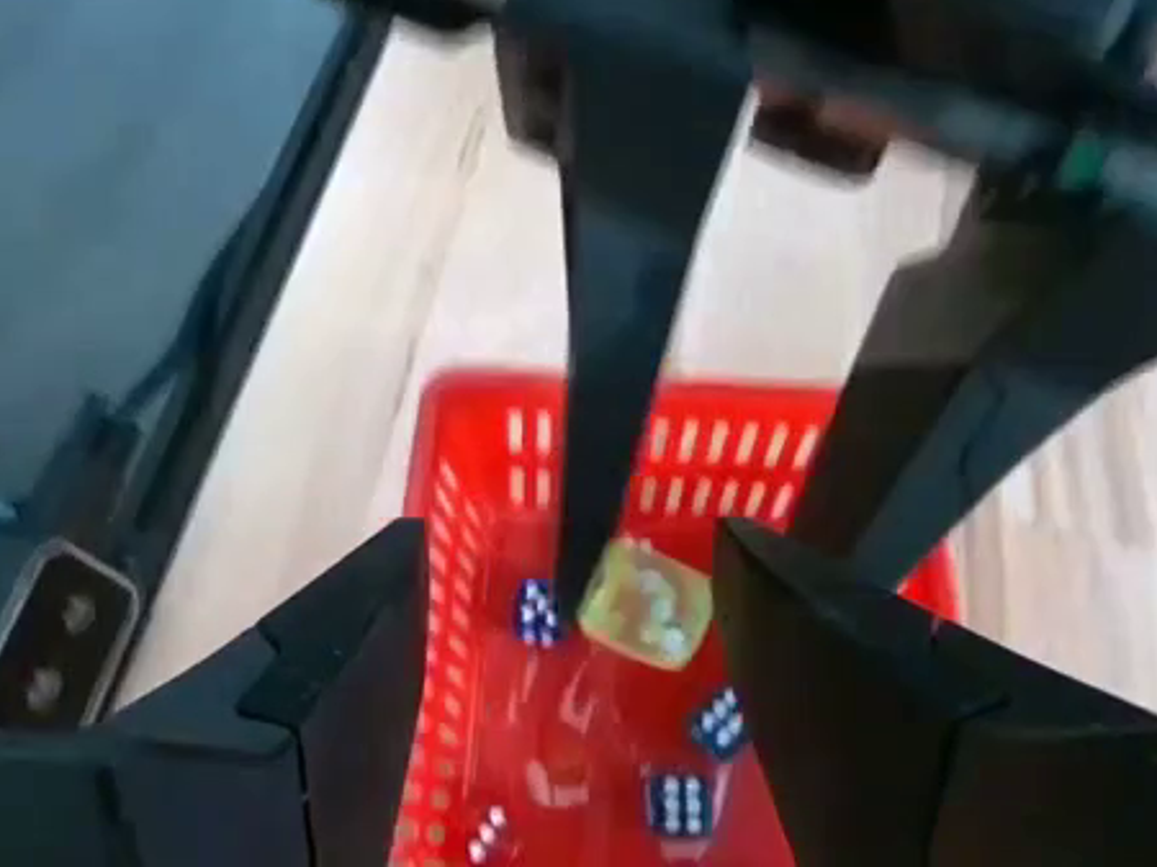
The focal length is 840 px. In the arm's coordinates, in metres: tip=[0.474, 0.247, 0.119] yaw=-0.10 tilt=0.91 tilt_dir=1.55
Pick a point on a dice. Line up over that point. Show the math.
Dice: at (718, 721)
Going straight down, the gripper lands at: (590, 722)
Error right in the picture ≈ 0.030 m
Error up in the picture ≈ -0.002 m
Picture right, in the arm's axes = (cos(yaw), sin(yaw)) = (cos(-0.10), sin(-0.10)) = (0.995, -0.100)
Picture up, in the arm's axes = (-sin(yaw), cos(yaw)) = (0.100, 0.995)
Move = error right * picture right + error up * picture up = 0.030 * (0.995, -0.100) + (-0.002) * (0.100, 0.995) = (0.030, -0.005) m
Goal = tip + move = (0.474, 0.247) + (0.030, -0.005) = (0.504, 0.242) m
Distance to move = sqrt(0.030^2 + (-0.005)^2) = 0.030 m
Lined up before the move (within 0.02 m)? 0.030 >= 0.02, so no
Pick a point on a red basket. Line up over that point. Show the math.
Red basket: at (551, 726)
Going straight down, the gripper lands at: (590, 722)
Error right in the picture ≈ -0.010 m
Error up in the picture ≈ -0.001 m
Picture right, in the arm's axes = (cos(yaw), sin(yaw)) = (cos(-0.10), sin(-0.10)) = (0.995, -0.100)
Picture up, in the arm's axes = (-sin(yaw), cos(yaw)) = (0.100, 0.995)
Move = error right * picture right + error up * picture up = -0.010 * (0.995, -0.100) + (-0.001) * (0.100, 0.995) = (-0.010, 0.000) m
Goal = tip + move = (0.474, 0.247) + (-0.010, 0.000) = (0.464, 0.247) m
Distance to move = sqrt((-0.010)^2 + 0.000^2) = 0.010 m
Lined up before the move (within 0.02 m)? 0.010 < 0.02, so yes
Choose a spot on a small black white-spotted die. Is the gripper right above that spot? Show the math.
Small black white-spotted die: at (533, 598)
Going straight down, the gripper lands at: (590, 722)
Error right in the picture ≈ -0.013 m
Error up in the picture ≈ 0.028 m
Picture right, in the arm's axes = (cos(yaw), sin(yaw)) = (cos(-0.10), sin(-0.10)) = (0.995, -0.100)
Picture up, in the arm's axes = (-sin(yaw), cos(yaw)) = (0.100, 0.995)
Move = error right * picture right + error up * picture up = -0.013 * (0.995, -0.100) + 0.028 * (0.100, 0.995) = (-0.010, 0.029) m
Goal = tip + move = (0.474, 0.247) + (-0.010, 0.029) = (0.464, 0.276) m
Distance to move = sqrt((-0.010)^2 + 0.029^2) = 0.031 m
Lined up (within 0.02 m)? 0.031 >= 0.02, so no
